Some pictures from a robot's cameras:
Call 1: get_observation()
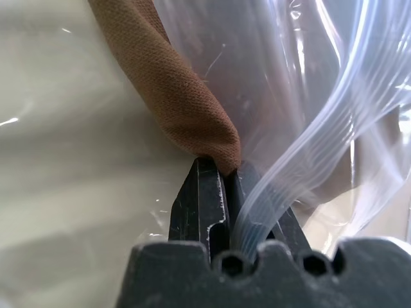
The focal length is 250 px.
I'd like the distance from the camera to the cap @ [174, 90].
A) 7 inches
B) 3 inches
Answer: B)
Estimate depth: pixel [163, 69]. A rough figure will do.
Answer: 3 inches.
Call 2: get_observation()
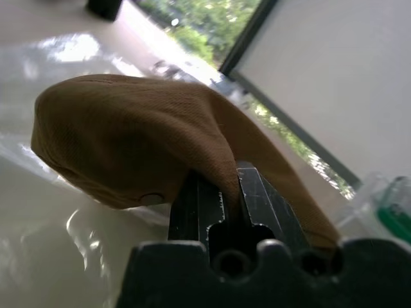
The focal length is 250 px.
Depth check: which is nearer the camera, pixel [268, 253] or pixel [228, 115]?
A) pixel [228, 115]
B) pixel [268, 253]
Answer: B)
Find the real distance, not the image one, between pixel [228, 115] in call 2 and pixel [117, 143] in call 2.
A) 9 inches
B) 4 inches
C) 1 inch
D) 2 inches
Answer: D)
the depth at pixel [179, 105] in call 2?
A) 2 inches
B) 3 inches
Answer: B)
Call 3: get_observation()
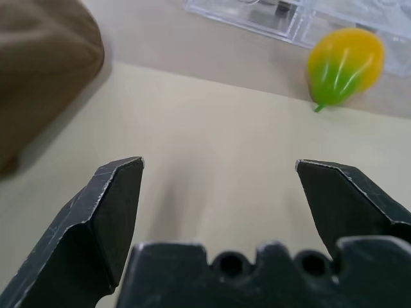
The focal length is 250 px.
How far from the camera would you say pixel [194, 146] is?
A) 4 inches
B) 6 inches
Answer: B)
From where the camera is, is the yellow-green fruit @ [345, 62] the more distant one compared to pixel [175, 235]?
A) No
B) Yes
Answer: B)
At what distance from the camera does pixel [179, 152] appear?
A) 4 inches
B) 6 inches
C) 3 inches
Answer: B)
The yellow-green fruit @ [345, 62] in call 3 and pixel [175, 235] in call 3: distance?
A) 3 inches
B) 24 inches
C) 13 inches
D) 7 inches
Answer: D)
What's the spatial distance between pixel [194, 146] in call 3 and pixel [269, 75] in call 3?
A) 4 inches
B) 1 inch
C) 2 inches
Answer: A)
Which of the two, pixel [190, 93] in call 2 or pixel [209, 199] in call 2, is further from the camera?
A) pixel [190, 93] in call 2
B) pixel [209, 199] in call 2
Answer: A)
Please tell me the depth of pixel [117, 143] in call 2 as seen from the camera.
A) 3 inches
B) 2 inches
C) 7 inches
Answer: A)
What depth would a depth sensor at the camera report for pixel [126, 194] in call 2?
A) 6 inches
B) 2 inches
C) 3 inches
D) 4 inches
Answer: D)
